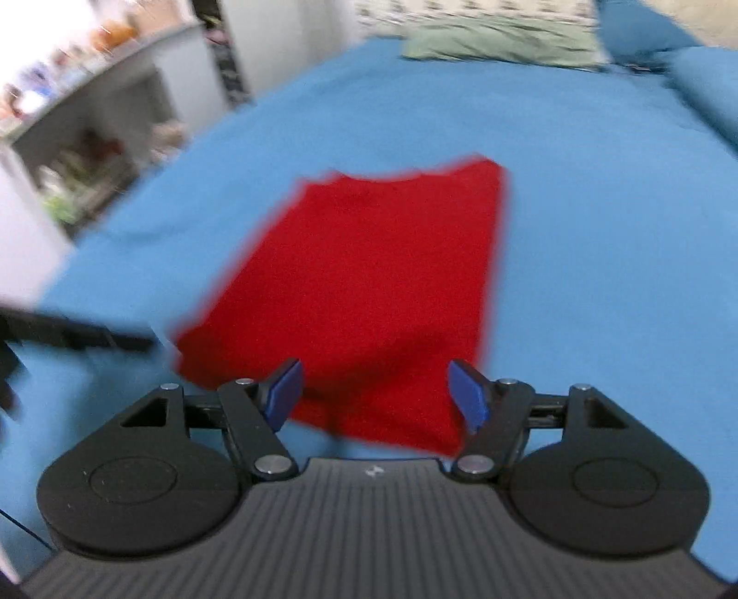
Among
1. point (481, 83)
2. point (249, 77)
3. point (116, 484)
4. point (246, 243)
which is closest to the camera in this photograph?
point (116, 484)

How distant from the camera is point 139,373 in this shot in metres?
0.26

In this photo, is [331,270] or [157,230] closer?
[331,270]

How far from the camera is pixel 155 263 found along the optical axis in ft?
1.20

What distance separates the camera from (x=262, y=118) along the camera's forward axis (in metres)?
0.68

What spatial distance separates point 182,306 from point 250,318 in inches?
3.93

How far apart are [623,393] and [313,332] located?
0.23m

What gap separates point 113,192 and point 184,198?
0.66m

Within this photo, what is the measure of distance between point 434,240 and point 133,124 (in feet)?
3.66

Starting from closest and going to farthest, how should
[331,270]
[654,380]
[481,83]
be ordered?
[654,380] → [331,270] → [481,83]

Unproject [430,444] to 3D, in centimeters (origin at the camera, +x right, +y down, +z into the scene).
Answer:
(3.3, 8.9, 18.5)

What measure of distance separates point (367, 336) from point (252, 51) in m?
1.24

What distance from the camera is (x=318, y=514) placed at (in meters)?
0.05

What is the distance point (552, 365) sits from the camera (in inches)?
8.57

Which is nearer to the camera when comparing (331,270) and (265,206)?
(331,270)

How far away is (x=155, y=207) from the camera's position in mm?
461

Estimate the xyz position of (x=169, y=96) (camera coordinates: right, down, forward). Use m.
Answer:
(-0.525, -0.504, 0.665)

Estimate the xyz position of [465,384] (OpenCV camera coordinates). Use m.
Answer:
(0.033, 0.033, 0.117)

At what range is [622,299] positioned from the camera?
0.805 ft

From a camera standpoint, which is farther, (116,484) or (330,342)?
(330,342)

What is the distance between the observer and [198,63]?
718mm

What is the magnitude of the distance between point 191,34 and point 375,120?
0.65 meters

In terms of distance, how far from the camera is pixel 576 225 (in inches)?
12.64
